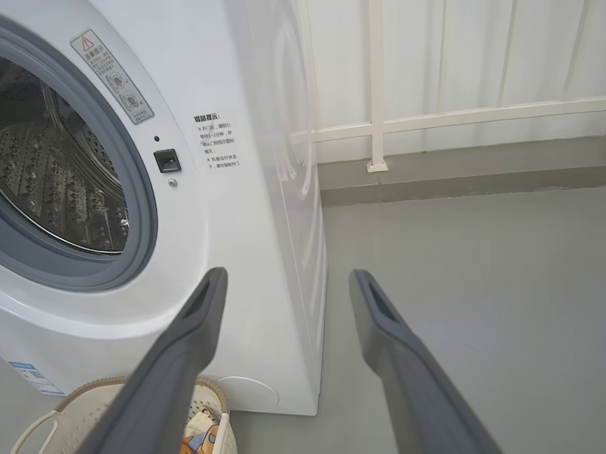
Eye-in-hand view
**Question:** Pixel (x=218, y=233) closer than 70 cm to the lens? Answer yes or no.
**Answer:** yes

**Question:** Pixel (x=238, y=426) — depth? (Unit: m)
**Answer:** 0.503 m

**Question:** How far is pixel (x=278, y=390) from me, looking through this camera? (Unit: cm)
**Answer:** 45.4 cm

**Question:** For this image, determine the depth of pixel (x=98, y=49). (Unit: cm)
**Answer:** 23.1 cm

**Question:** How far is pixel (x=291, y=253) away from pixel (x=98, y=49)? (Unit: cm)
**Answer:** 25.5 cm

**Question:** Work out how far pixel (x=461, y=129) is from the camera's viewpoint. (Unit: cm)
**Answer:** 112.1 cm

